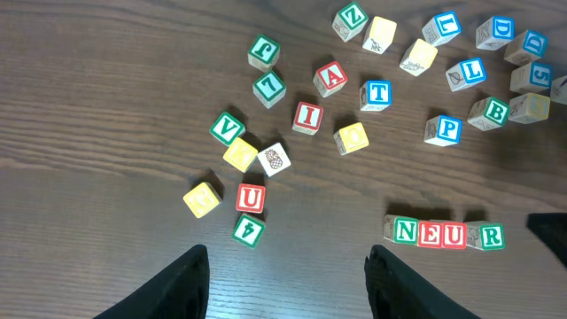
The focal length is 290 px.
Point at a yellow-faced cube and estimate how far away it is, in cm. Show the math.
Location: (241, 153)
Endpoints: (230, 147), (251, 162)
Apparent size = √((251 - 230)² + (162 - 147)²) = 26 px
Actual size ≈ 3.0 cm
Distance from the camera = focal length × actual size / apparent size = 290 × 3.0 / 26 = 33.5 cm
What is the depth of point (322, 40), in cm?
38.5
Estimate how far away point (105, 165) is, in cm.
34.8
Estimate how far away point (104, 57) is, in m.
0.36
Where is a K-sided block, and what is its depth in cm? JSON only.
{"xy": [526, 48], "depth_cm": 37.4}
